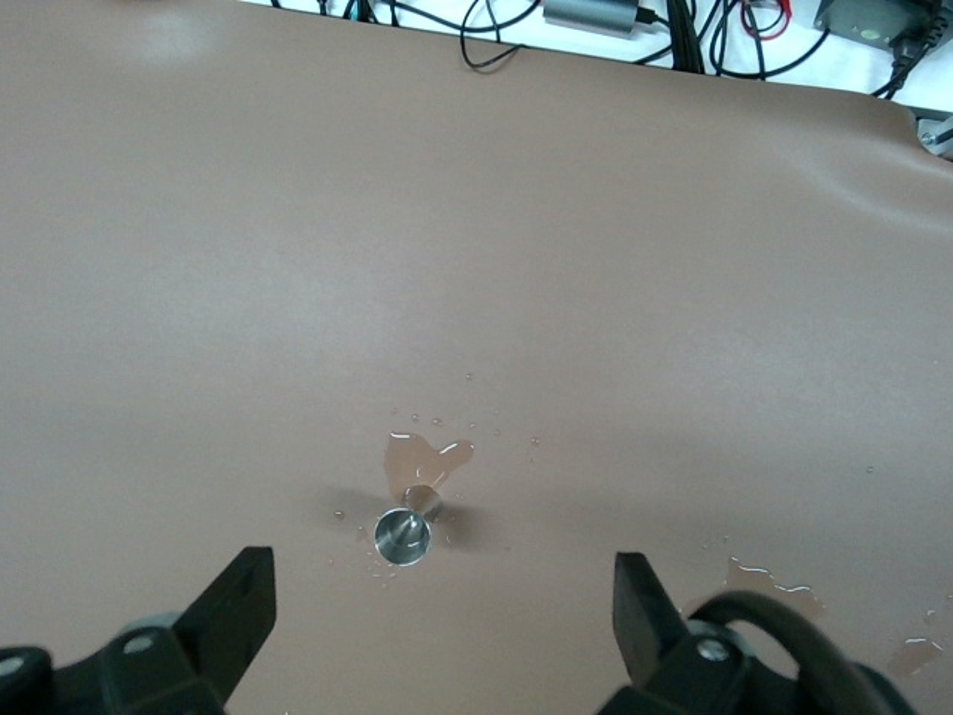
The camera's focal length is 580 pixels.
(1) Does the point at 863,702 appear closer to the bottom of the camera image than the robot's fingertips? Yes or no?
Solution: yes
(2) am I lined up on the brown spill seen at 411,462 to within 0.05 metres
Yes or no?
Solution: no
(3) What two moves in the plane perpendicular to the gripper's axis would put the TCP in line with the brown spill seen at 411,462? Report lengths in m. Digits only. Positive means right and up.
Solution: -0.062, -0.078
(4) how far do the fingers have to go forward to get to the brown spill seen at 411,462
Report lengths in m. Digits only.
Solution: 0.429
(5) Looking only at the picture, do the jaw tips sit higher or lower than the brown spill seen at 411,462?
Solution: lower
